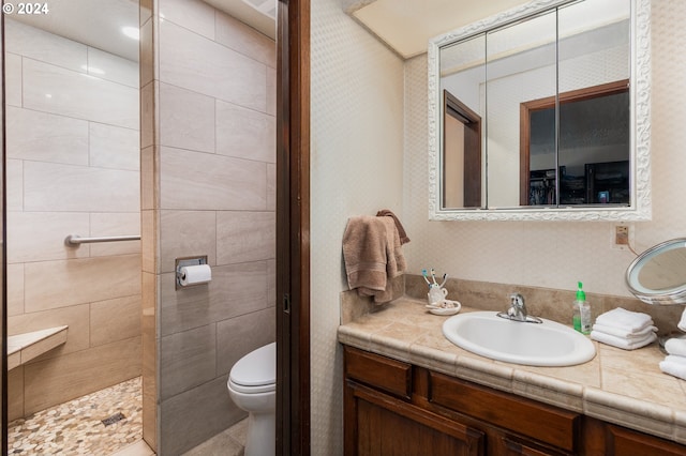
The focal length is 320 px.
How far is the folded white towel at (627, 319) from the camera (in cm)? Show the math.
Edge pixels: (599, 315), (652, 325)
Real size: about 18.1 cm
Apparent size = sqrt((652 - 599)^2 + (325 - 315)^2) = 54 px
Depth = focal length * real size / apparent size = 320 * 18.1 / 54 = 107.3 cm
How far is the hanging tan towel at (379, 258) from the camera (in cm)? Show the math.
Edge pixels: (382, 210), (381, 304)
Real size: about 39.6 cm
Apparent size = sqrt((382 - 381)^2 + (304 - 210)^2) = 94 px
Depth = focal length * real size / apparent size = 320 * 39.6 / 94 = 134.8 cm
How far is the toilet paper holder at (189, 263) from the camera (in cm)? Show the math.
Edge pixels: (178, 257), (178, 289)
Real size: about 16.8 cm
Apparent size = 289 - 257 = 32 px
Depth = focal length * real size / apparent size = 320 * 16.8 / 32 = 168.0 cm
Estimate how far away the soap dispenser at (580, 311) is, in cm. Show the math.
Edge pixels: (582, 282), (582, 333)
Real size: about 19.3 cm
Apparent size = 333 - 282 = 51 px
Depth = focal length * real size / apparent size = 320 * 19.3 / 51 = 121.1 cm
